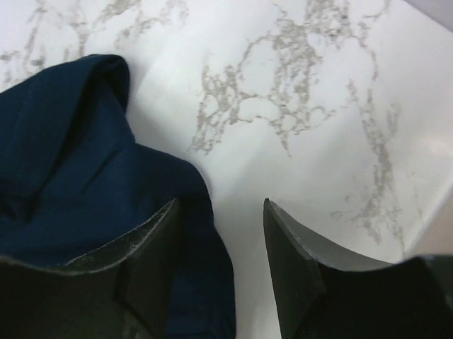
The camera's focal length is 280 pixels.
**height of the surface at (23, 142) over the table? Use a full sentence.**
Relative to the table, the height of the surface at (23, 142) is 1.5 cm.

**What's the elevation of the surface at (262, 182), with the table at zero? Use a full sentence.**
The surface at (262, 182) is 0.0 cm above the table.

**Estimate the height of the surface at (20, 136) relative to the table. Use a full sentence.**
The surface at (20, 136) is 1.6 cm above the table.

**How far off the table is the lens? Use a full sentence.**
The lens's height over the table is 15.5 cm.

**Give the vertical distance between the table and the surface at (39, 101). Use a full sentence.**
Relative to the table, the height of the surface at (39, 101) is 1.6 cm.

